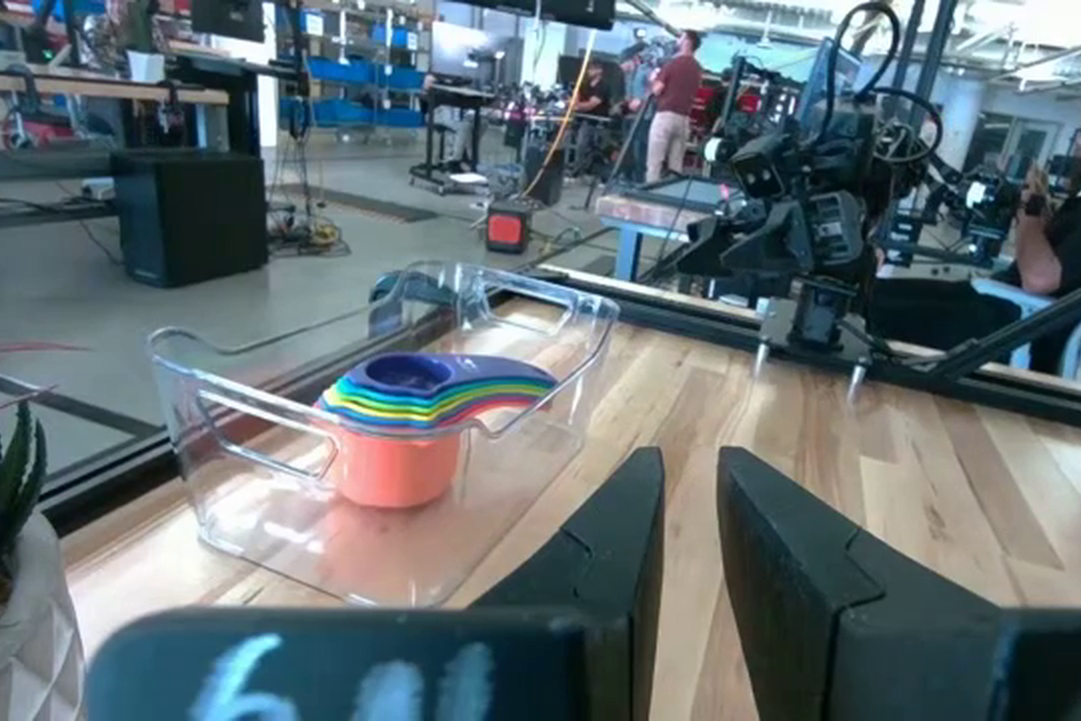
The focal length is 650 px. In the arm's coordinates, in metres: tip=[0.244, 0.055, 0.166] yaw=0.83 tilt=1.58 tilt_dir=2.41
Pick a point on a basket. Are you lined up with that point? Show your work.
Basket: pixel (345, 559)
Going straight down, the gripper lands: below the image
Offset right in the image ≈ -0.141 m
Offset up in the image ≈ 0.188 m
Image right, in the arm's axes = (cos(yaw), sin(yaw)) = (cos(0.83), sin(0.83)) = (0.675, 0.738)
Image up, in the arm's axes = (-sin(yaw), cos(yaw)) = (-0.738, 0.675)
Move = offset right × image right + offset up × image up = -0.141 × (0.675, 0.738) + 0.188 × (-0.738, 0.675) = (-0.234, 0.023) m
Goal = tip + move = (0.244, 0.055) + (-0.234, 0.023) = (0.010, 0.078) m
Length of the move = √((-0.234)² + 0.023²) = 0.235 m
Lined up (within 0.02 m)? 0.235 ≥ 0.02, so no
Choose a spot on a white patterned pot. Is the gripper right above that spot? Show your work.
White patterned pot: pixel (39, 663)
Going straight down, the gripper lands: below the image
Offset right in the image ≈ -0.128 m
Offset up in the image ≈ 0.010 m
Image right, in the arm's axes = (cos(yaw), sin(yaw)) = (cos(0.83), sin(0.83)) = (0.675, 0.738)
Image up, in the arm's axes = (-sin(yaw), cos(yaw)) = (-0.738, 0.675)
Move = offset right × image right + offset up × image up = -0.128 × (0.675, 0.738) + 0.010 × (-0.738, 0.675) = (-0.094, -0.088) m
Goal = tip + move = (0.244, 0.055) + (-0.094, -0.088) = (0.150, -0.033) m
Length of the move = √((-0.094)² + (-0.088)²) = 0.129 m
Lined up (within 0.02 m)? 0.129 ≥ 0.02, so no
